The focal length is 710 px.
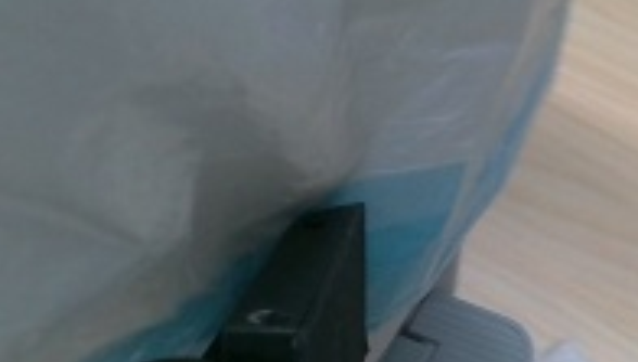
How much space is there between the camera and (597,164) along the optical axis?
287 mm

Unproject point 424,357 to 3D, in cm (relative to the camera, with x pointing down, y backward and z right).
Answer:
(5.0, -19.8, 3.0)

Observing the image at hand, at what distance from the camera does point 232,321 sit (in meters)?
0.07

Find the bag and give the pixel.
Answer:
(170, 60)

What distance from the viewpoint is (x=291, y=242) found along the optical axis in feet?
0.30

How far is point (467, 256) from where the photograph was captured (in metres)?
0.26

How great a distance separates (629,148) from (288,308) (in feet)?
0.85

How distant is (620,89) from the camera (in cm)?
31.9

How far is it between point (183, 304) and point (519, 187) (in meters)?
0.21

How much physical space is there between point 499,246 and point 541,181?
0.04 metres

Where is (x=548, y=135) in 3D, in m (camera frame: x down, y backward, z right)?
(-0.020, -0.303, 0.102)

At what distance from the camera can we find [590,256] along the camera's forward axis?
0.26 m

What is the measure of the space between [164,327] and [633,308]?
195mm

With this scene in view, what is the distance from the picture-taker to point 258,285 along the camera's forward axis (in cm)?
8.0

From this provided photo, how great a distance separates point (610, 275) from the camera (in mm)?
248
